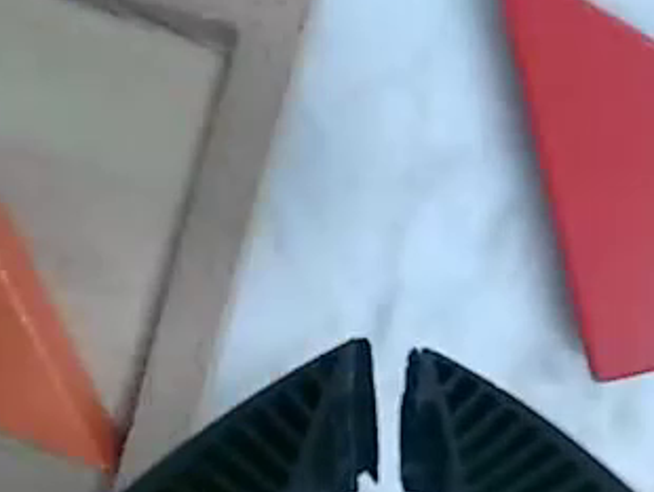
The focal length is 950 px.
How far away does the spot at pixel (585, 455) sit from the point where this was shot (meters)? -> That's 0.104 m.
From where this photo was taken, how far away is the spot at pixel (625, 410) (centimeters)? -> That's 15.3 cm.
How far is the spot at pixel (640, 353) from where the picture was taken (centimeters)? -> It's about 14.1 cm away.
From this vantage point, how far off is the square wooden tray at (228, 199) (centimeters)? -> About 15.1 cm from the camera.
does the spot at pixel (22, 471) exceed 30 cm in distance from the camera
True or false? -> False
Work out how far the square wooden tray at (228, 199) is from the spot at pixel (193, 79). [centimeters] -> Estimated: 2.0 cm.
